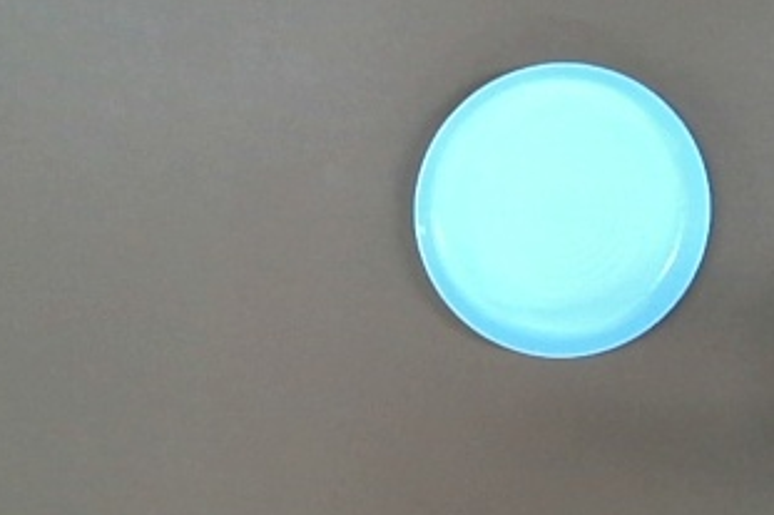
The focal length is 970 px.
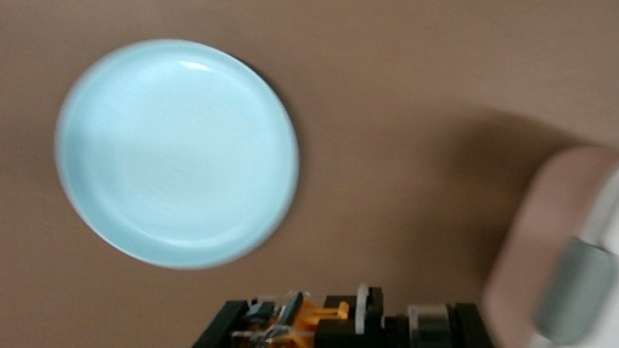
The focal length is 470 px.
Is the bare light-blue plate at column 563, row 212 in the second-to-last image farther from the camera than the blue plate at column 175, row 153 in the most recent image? yes
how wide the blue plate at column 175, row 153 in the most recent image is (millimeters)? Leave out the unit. 190
